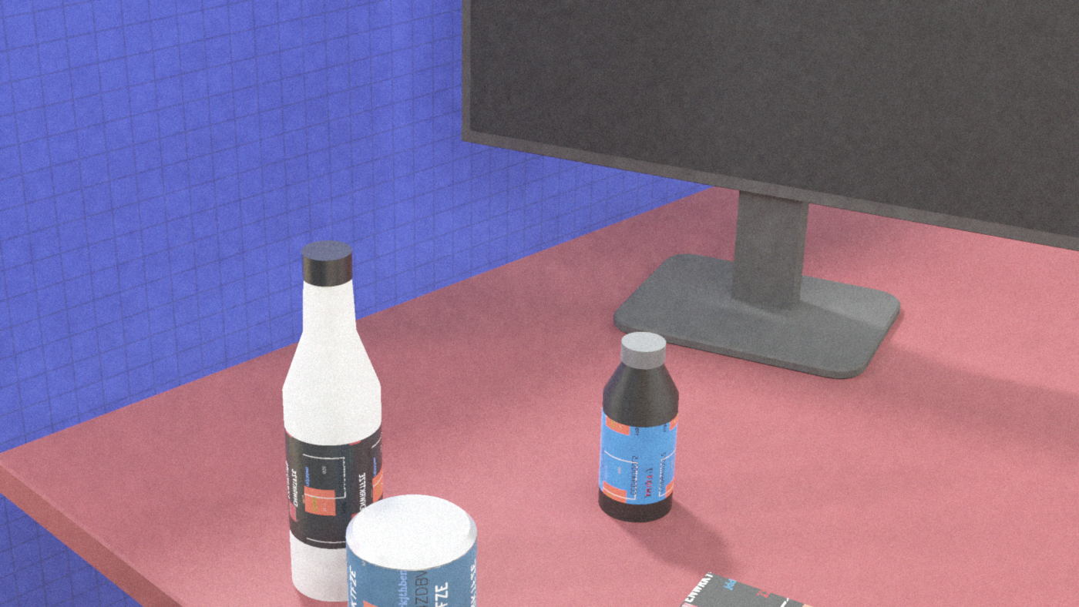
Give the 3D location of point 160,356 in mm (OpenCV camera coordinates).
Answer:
(-323, 45, 1419)

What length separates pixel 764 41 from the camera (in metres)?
1.343

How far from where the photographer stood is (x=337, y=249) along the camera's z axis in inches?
38.88

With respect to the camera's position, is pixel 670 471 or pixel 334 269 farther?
pixel 670 471

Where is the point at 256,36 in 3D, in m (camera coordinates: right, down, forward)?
(-0.235, -0.222, 1.382)

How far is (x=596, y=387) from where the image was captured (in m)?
1.326

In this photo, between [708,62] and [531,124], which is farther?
[531,124]

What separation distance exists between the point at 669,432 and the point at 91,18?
545 mm

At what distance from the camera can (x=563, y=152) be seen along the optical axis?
1.461m

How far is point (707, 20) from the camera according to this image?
1356mm

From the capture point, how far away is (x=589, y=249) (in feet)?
5.165

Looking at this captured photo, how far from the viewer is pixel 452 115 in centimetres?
157.1

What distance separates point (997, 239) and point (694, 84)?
41.2 centimetres

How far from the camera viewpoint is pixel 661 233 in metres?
1.614

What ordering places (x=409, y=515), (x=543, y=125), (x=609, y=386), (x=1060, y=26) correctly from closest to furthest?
(x=409, y=515) → (x=609, y=386) → (x=1060, y=26) → (x=543, y=125)

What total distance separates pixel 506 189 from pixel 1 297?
21.38 inches

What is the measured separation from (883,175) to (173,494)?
61.2 cm

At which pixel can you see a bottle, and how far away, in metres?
[329, 425], 1.003 metres
